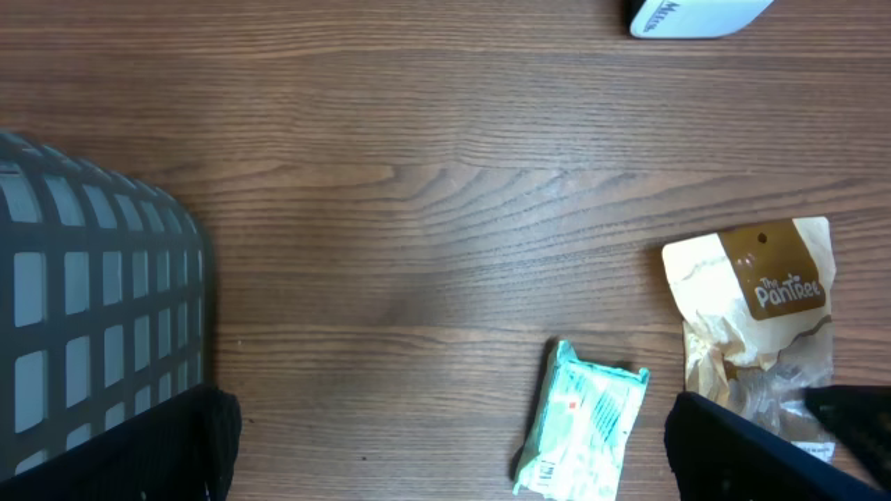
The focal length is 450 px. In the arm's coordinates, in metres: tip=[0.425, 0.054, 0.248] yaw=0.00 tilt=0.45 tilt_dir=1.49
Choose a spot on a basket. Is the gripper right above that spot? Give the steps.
Basket: pixel (84, 334)
Where the gripper would land: (432, 293)
Offset right in the image ≈ -0.142 m
Offset up in the image ≈ -0.002 m
Image right, in the arm's axes = (cos(yaw), sin(yaw)) = (cos(0.00), sin(0.00)) = (1.000, 0.000)
Image up, in the arm's axes = (-sin(yaw), cos(yaw)) = (0.000, 1.000)
Move = offset right * image right + offset up * image up = -0.142 * (1.000, 0.000) + (-0.002) * (0.000, 1.000) = (-0.142, -0.002) m
Target = tip + move = (0.425, 0.054) + (-0.142, -0.002) = (0.283, 0.052) m
Length of the move = sqrt((-0.142)^2 + (-0.002)^2) = 0.142 m
Lined up (within 0.02 m)? 0.142 >= 0.02, so no
